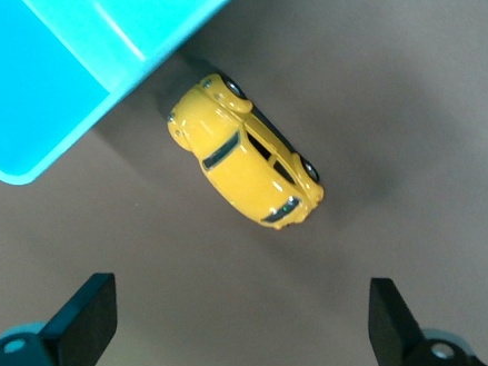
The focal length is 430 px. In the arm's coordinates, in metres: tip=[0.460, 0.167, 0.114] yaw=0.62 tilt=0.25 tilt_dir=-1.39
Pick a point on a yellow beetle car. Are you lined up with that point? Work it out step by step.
Yellow beetle car: pixel (245, 152)
Going straight down, the gripper lands at: (269, 196)
Gap right in the image: about -0.013 m
Gap up in the image: about 0.027 m
Image right, in the arm's axes = (cos(yaw), sin(yaw)) = (cos(0.62), sin(0.62)) = (0.814, 0.581)
Image up, in the arm's axes = (-sin(yaw), cos(yaw)) = (-0.581, 0.814)
Move = gap right * image right + gap up * image up = -0.013 * (0.814, 0.581) + 0.027 * (-0.581, 0.814) = (-0.026, 0.014) m
Target = tip + move = (0.460, 0.167) + (-0.026, 0.014) = (0.434, 0.181) m
Distance to move = sqrt((-0.026)^2 + 0.014^2) = 0.030 m
Lined up (within 0.02 m)? 0.030 >= 0.02, so no
